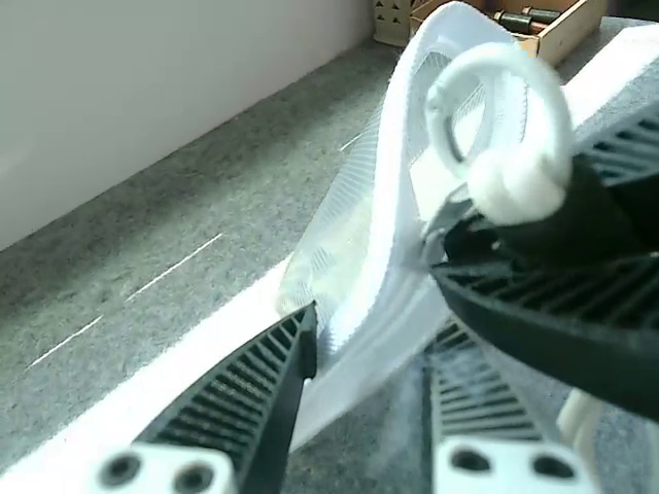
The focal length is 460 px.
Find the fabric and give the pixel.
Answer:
(371, 351)

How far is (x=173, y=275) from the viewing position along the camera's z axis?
1.055 ft

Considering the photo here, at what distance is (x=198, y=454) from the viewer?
75 mm

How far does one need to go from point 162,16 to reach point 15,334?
0.30 metres

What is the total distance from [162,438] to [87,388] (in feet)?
0.72

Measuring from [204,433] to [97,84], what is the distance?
1.348ft

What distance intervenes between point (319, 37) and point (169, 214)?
0.33m

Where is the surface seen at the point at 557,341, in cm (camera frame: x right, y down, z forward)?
(3.7, 1.5, 7.6)

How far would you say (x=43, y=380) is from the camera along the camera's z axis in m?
0.28

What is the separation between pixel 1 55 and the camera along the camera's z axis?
0.35 meters

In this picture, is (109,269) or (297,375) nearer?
(297,375)

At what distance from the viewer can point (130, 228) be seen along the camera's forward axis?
0.37m

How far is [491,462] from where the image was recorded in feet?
0.24

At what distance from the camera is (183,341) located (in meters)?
0.28

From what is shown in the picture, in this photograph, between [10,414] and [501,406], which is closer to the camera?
[501,406]

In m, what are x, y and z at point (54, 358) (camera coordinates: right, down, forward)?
(-0.168, 0.069, 0.286)

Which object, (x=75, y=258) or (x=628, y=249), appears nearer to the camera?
(x=628, y=249)

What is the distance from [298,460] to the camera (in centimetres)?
22.0
